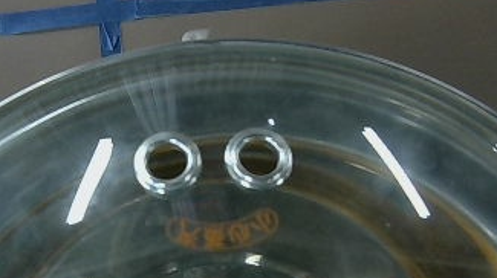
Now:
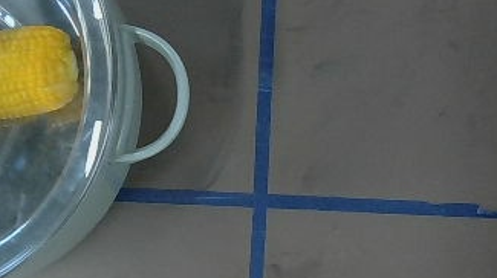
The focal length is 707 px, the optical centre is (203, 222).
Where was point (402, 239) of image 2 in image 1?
out of view
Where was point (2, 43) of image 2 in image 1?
out of view
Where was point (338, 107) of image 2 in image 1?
out of view
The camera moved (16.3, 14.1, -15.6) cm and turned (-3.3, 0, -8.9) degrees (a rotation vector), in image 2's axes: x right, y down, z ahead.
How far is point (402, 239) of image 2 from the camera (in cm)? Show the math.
Same point in image 1: out of view, so can't triangulate
Estimated depth ≈ 49.3 cm
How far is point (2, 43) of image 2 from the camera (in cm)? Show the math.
Same point in image 1: out of view, so can't triangulate
Estimated depth ≈ 39.4 cm
